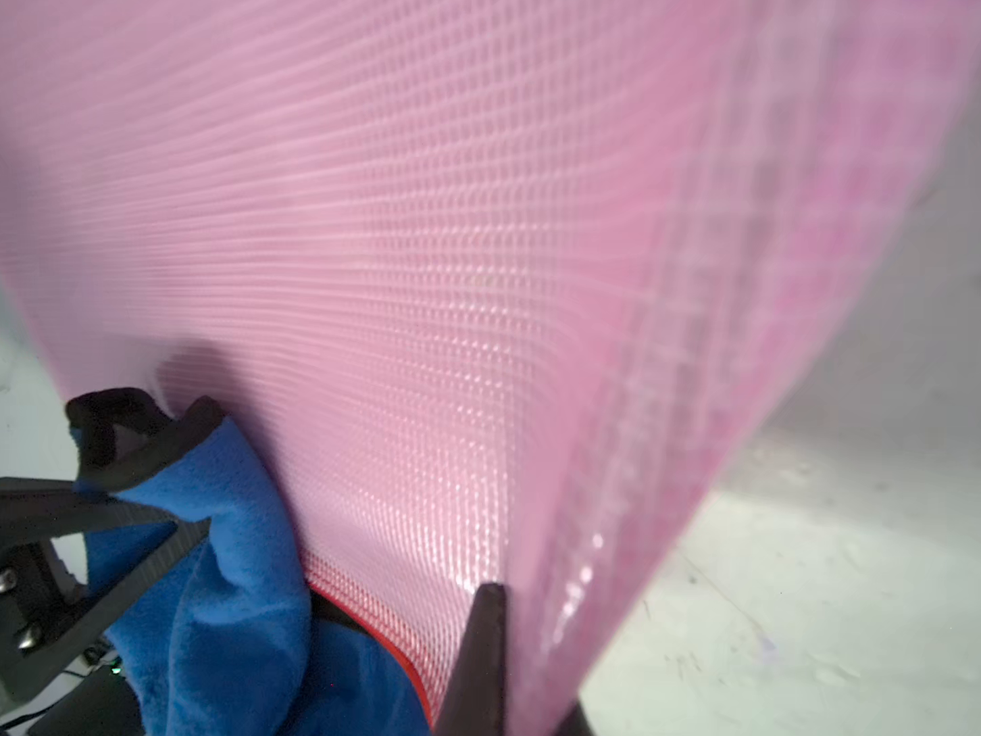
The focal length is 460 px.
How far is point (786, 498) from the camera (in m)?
0.10
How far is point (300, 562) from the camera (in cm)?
18.5
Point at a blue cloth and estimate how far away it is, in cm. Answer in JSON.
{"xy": [255, 682], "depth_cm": 16.9}
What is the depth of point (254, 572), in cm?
16.7
